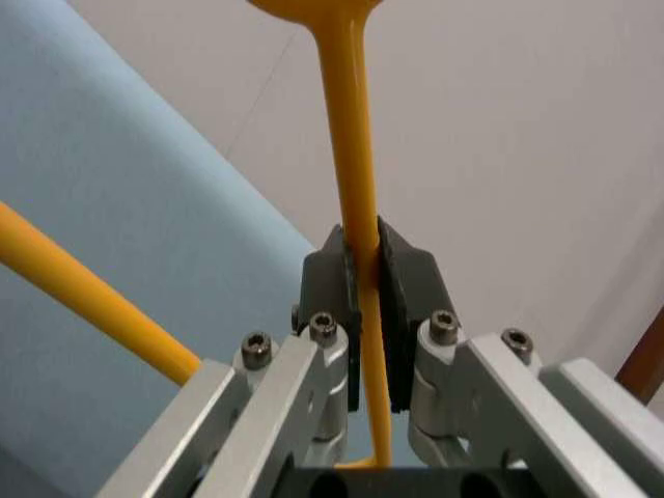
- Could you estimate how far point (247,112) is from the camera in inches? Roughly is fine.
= 23
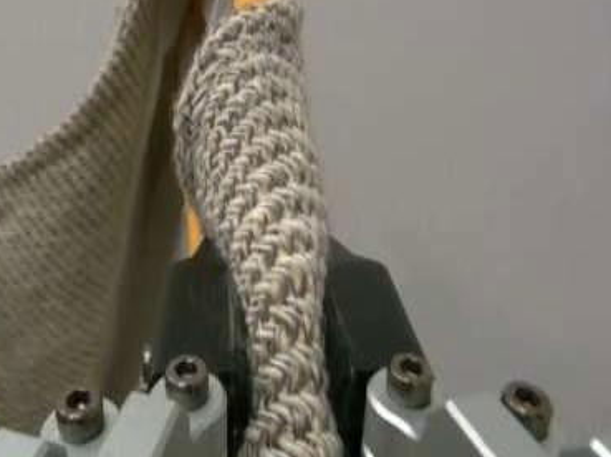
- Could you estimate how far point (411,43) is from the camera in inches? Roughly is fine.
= 21
